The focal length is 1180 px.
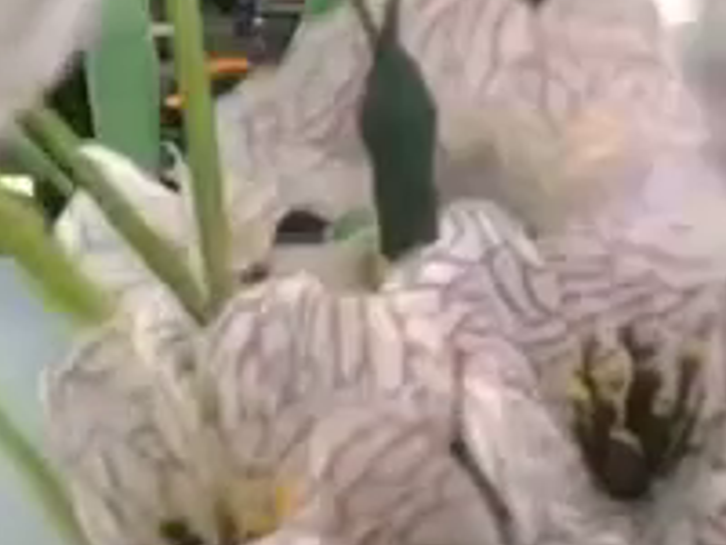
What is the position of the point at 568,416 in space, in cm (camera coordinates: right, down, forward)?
(1.4, 1.0, 8.2)

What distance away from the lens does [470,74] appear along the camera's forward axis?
0.332ft

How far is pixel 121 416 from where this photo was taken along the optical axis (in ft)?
0.27

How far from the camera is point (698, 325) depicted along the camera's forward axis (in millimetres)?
80

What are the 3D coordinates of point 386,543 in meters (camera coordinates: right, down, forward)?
(0.002, 0.018, 0.078)

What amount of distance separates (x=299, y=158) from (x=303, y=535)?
0.132ft

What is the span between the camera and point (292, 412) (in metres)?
0.08

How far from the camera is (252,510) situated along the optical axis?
8.0 centimetres

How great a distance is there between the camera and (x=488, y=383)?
80 mm

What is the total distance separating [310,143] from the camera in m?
0.10

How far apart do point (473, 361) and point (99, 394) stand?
0.03 m

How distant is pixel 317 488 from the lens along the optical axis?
7.8cm

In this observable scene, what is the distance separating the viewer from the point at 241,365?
0.08 meters

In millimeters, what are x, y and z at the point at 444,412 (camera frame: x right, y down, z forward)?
(5, 9, 79)
